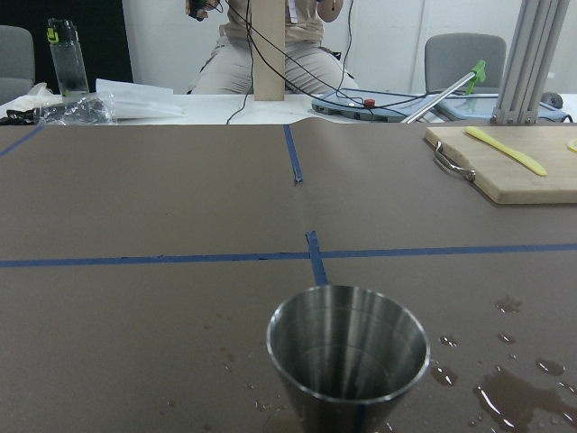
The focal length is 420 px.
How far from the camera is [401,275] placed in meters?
0.345

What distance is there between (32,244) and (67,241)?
0.029 meters

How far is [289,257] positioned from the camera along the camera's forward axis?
36.6 centimetres

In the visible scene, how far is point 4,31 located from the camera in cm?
202.0

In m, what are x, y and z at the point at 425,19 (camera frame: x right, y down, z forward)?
(0.799, -1.171, 2.457)

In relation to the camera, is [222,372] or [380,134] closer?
[222,372]

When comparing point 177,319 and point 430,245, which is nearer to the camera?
point 177,319

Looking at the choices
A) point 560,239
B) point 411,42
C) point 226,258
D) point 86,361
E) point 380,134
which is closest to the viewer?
point 86,361

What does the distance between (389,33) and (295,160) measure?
2.248 metres

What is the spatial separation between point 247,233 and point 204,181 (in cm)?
13.2

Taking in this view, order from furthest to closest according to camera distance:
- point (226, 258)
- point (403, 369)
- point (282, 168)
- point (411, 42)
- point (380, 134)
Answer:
point (411, 42)
point (380, 134)
point (282, 168)
point (226, 258)
point (403, 369)

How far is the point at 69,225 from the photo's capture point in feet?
1.340

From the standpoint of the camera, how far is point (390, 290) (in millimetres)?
329

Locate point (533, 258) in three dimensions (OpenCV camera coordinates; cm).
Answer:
(21.5, 3.5, 36.9)

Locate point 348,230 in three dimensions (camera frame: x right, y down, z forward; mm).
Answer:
(58, 11, 407)

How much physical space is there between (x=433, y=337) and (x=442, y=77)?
2.009 metres

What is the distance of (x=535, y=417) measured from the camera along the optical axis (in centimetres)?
23.2

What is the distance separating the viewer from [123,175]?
1.697 ft

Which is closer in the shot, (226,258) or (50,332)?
(50,332)

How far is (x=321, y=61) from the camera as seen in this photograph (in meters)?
1.550

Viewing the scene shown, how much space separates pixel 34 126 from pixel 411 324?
2.423 feet

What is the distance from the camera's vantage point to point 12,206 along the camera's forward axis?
44.2 cm

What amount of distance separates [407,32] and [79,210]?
250.6 centimetres
